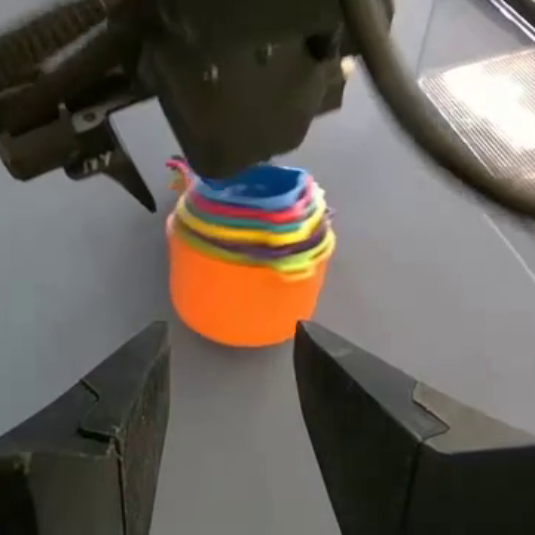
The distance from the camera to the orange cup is 8.7 in.
